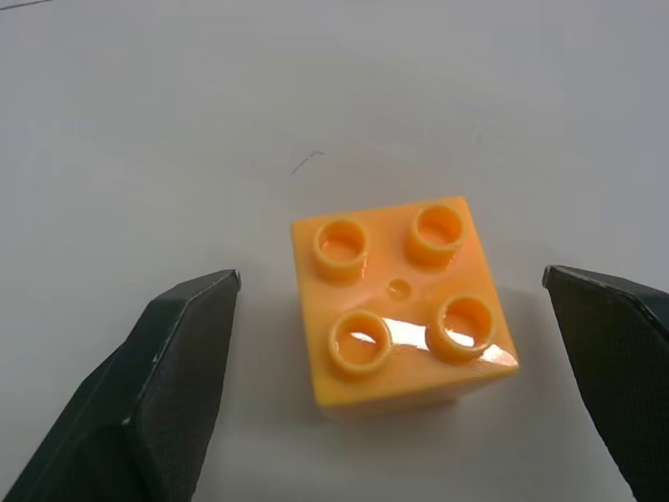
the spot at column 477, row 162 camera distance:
12.2 cm
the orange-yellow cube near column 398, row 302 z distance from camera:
7.8 cm
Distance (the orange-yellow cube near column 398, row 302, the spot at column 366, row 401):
1.8 cm
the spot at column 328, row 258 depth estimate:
7.9 cm
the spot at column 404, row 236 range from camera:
8.3 cm
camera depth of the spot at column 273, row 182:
12.0 cm
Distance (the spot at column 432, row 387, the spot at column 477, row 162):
7.0 cm
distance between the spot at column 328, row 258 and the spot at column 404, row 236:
1.5 cm
